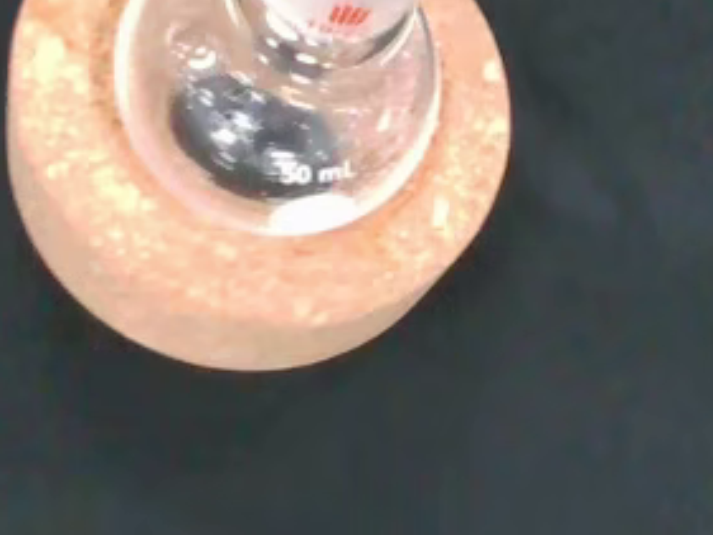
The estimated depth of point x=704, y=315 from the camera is 0.285 m.
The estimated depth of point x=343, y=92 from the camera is 0.225 m.
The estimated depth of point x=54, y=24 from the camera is 0.241 m.
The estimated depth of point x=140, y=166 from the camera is 0.236 m.
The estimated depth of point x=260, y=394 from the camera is 0.262 m.
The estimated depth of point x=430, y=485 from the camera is 0.264 m.
